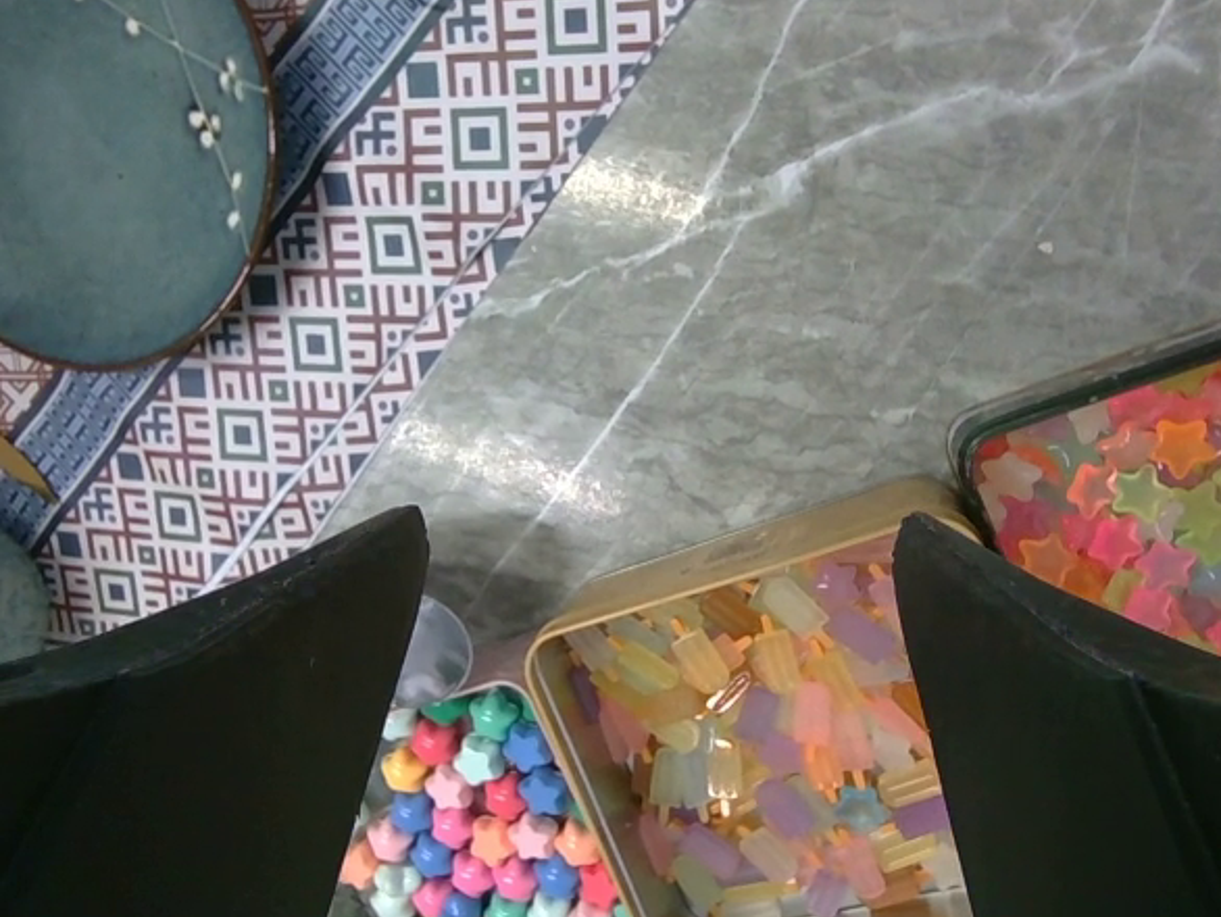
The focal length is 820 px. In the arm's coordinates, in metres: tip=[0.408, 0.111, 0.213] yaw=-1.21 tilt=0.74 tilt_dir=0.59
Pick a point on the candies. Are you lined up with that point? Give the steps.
Candies: at (751, 765)
Where the gripper would land if it went straight down: (773, 399)
Gap right in the image ≈ -0.005 m
Gap up in the image ≈ -0.161 m
Image right, in the arm's axes = (cos(yaw), sin(yaw)) = (cos(-1.21), sin(-1.21)) = (0.353, -0.936)
Image up, in the arm's axes = (-sin(yaw), cos(yaw)) = (0.936, 0.353)
Move = gap right × image right + gap up × image up = -0.005 × (0.353, -0.936) + (-0.161) × (0.936, 0.353) = (-0.152, -0.052) m
Goal = tip + move = (0.408, 0.111) + (-0.152, -0.052) = (0.256, 0.059) m
Length of the move = √((-0.152)² + (-0.052)²) = 0.161 m
Lined up (within 0.02 m)? 0.161 ≥ 0.02, so no
